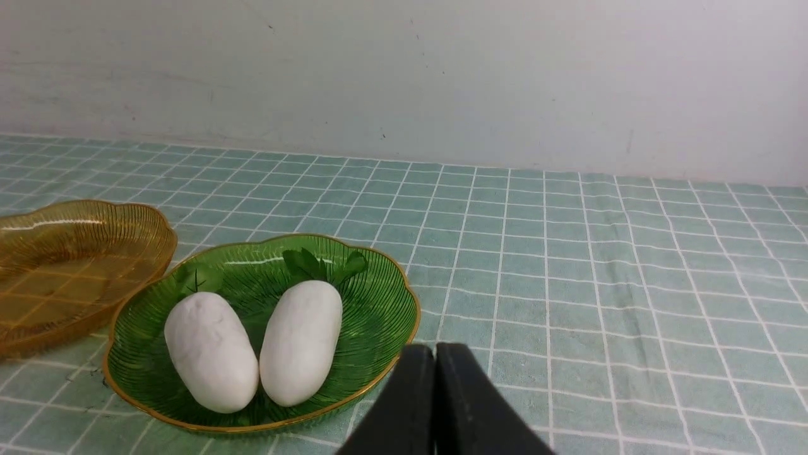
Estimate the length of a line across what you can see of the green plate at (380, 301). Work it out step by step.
Real size ≈ 24.6 cm
Edges: (104, 360), (419, 311)
Apparent size = √((419 − 104)² + (360 − 311)²) = 319 px
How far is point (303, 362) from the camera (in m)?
0.427
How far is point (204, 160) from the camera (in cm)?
85.8
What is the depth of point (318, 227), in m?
0.682
